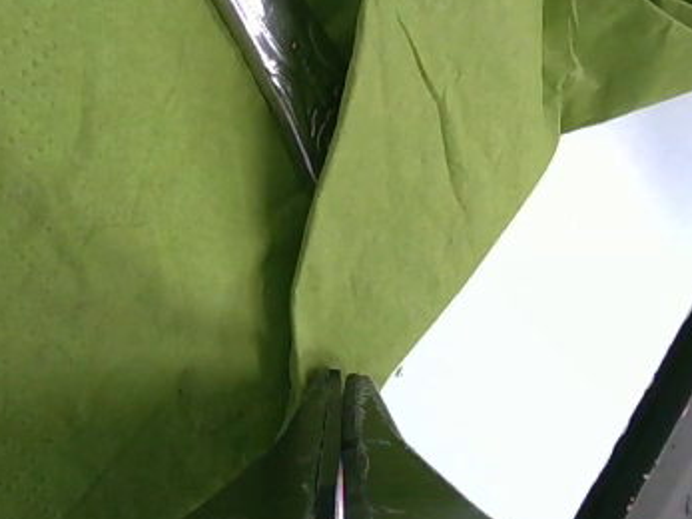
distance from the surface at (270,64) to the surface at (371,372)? About 65 mm.
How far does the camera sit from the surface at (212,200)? About 121 mm.
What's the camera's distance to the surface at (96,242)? About 109 mm.
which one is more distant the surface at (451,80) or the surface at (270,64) The surface at (451,80).
